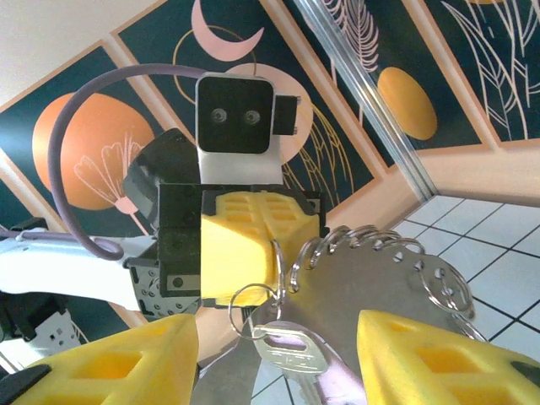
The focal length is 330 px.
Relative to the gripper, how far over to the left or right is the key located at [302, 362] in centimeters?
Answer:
0.9 cm right
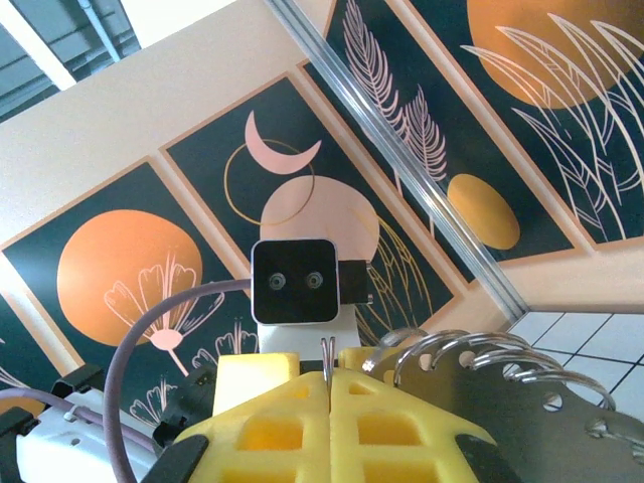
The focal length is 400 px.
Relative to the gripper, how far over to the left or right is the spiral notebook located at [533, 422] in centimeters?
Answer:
6.3 cm right
